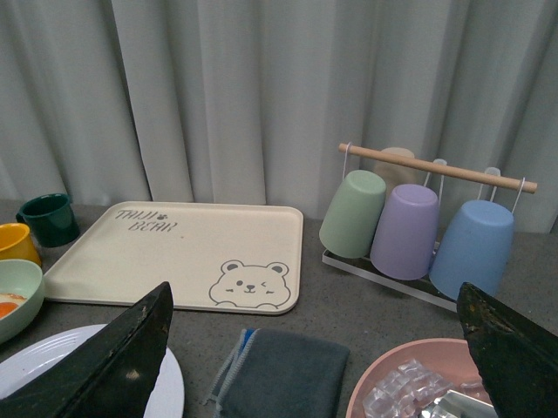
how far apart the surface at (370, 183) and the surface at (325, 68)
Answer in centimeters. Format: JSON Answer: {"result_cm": 20.7}
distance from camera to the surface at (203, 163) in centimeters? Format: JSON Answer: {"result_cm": 66.2}
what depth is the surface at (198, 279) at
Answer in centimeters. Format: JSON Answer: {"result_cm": 52.5}
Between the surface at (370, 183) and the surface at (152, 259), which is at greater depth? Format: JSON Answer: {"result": "surface at (152, 259)"}
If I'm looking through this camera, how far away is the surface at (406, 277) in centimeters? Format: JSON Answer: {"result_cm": 44.3}
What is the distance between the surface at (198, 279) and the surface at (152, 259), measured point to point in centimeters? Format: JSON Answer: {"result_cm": 10.0}
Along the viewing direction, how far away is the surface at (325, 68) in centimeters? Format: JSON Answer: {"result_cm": 53.0}
